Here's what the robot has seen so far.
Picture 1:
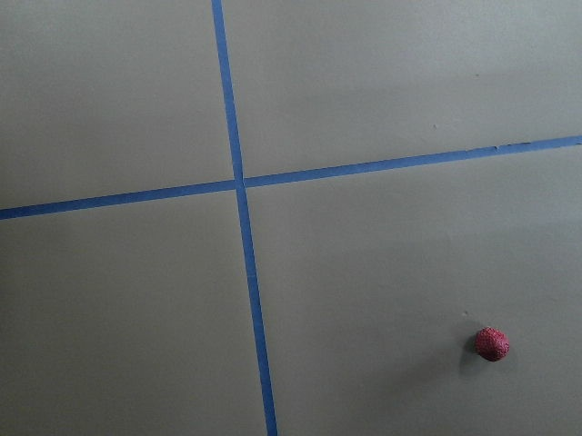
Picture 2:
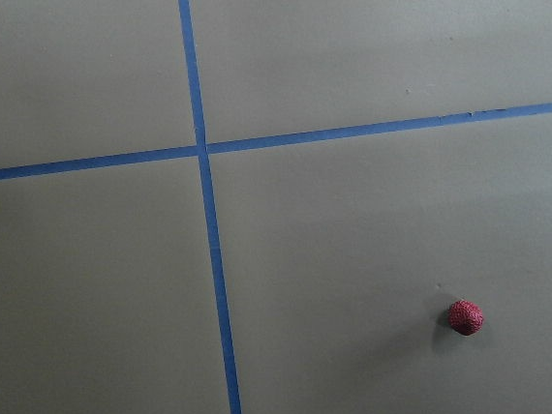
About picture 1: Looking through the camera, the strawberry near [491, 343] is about 15 in away.
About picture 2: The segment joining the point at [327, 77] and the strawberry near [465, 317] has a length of 10 in.
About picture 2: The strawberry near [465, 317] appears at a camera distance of 16 in.
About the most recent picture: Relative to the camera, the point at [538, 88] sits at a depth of 18 in.
